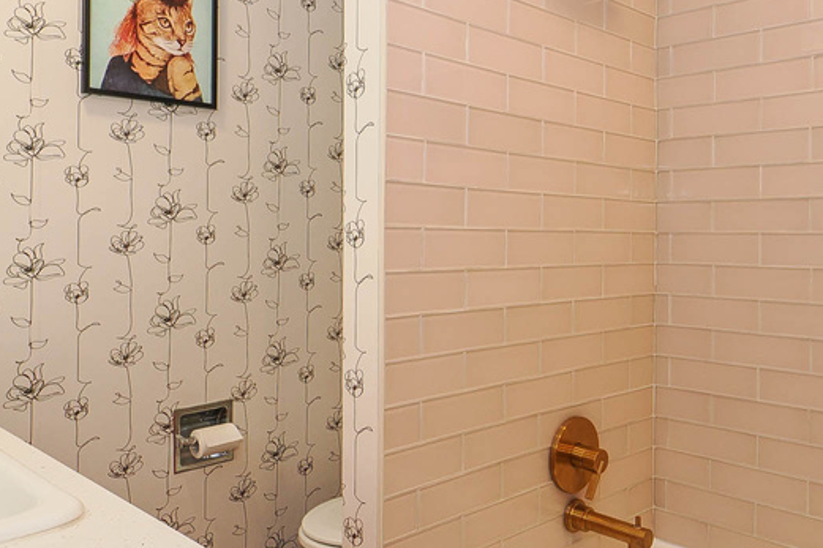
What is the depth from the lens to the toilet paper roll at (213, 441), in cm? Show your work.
Opposite edges: (189, 448), (242, 433)
True span parallel to the image plane ≈ 15.5 cm
Span in the image = √((242 - 189)² + (448 - 433)²) = 55 px
Focal length ≈ 770 px
Depth = focal length × true span / span in the image = 770 × 15.5 / 55 = 217.0 cm
